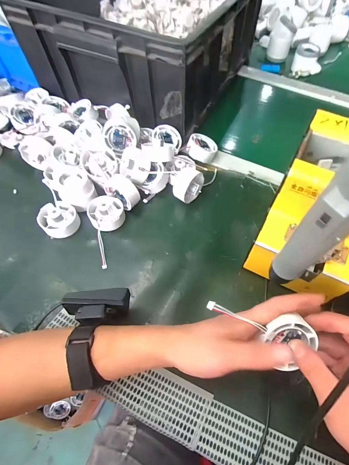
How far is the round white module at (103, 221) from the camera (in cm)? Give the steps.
Edges: (89, 204), (107, 268)
True span ≈ 10.4 cm
Span in pixels = √((107 - 89)² + (268 - 204)²) = 66 px
Focal length ≈ 240 px
Depth = focal length × true span / span in pixels = 240 × 10.4 / 66 = 37.8 cm
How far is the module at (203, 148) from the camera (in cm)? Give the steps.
Edges: (187, 142), (215, 154)
True span ≈ 5.9 cm
Span in pixels = √((215 - 187)² + (154 - 142)²) = 30 px
Depth = focal length × true span / span in pixels = 240 × 5.9 / 30 = 47.2 cm
